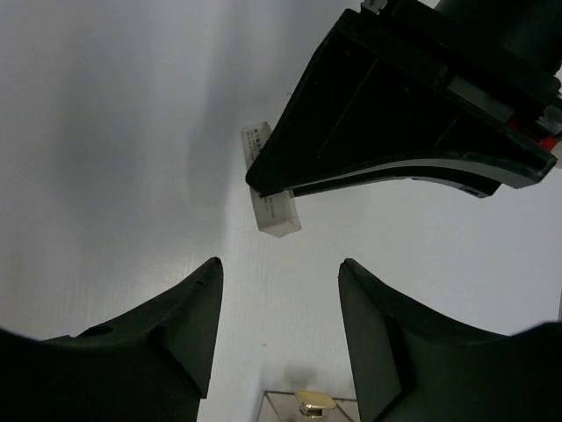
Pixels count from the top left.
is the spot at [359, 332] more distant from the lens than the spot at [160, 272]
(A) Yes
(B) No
B
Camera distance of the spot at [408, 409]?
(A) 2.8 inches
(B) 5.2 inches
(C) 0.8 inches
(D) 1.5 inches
A
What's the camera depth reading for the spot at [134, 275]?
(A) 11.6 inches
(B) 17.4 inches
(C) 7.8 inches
A
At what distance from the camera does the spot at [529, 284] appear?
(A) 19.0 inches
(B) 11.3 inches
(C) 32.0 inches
A
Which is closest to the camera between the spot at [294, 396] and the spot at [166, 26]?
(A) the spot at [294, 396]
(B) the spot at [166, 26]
B
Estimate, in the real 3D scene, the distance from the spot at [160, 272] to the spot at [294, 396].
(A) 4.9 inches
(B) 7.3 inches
B
